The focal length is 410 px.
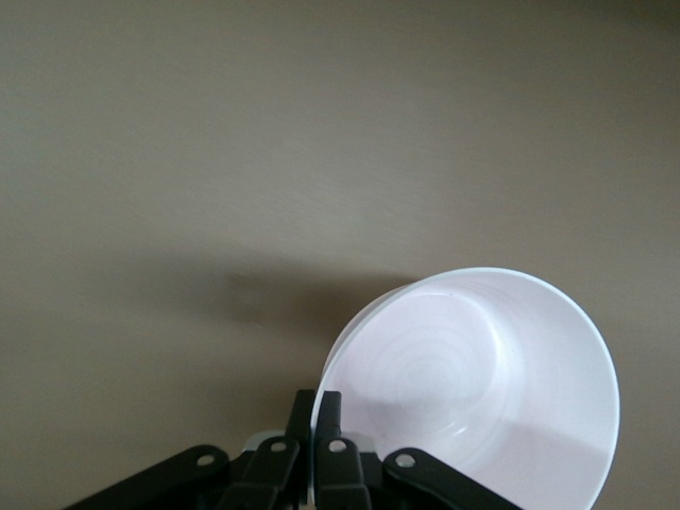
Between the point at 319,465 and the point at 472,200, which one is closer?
the point at 319,465

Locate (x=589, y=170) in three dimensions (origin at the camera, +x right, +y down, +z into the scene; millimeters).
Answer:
(150, -54, 250)

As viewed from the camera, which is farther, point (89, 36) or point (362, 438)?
point (89, 36)

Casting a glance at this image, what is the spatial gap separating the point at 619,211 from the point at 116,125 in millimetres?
306

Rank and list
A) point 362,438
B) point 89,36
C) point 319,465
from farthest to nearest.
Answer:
1. point 89,36
2. point 362,438
3. point 319,465

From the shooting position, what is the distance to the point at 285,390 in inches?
9.85

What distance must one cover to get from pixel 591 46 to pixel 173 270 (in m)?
0.284

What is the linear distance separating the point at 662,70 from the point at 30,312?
0.405 meters

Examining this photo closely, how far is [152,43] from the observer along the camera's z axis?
0.234 metres

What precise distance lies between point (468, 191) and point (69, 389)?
26.6 centimetres

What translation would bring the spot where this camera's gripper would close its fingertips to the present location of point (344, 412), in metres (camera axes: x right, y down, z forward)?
(0.011, 0.008, 0.025)

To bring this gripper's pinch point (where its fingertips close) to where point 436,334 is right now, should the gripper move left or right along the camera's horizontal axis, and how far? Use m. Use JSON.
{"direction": "right", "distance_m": 0.054}

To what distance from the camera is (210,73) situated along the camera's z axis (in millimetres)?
237

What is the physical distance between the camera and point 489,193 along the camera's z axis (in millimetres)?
248

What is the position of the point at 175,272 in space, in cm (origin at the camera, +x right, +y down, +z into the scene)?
(-9.9, 0.8, 24.3)

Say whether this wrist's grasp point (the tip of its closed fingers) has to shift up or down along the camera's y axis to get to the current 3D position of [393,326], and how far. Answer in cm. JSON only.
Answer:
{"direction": "up", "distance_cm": 3.1}

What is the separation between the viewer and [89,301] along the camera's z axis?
0.241 meters

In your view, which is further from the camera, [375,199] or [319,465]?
[375,199]

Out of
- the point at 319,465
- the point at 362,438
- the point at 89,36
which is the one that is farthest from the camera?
the point at 89,36

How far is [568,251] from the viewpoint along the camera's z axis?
252 millimetres

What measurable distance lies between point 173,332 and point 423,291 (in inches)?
5.95

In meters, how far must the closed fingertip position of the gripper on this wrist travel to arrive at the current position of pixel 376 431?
0.044

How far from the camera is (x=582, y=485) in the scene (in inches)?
6.10

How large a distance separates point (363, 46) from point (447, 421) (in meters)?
0.212

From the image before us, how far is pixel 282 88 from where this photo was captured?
239 millimetres

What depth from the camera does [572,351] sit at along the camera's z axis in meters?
0.162

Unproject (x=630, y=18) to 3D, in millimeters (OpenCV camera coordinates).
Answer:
(172, -145, 245)
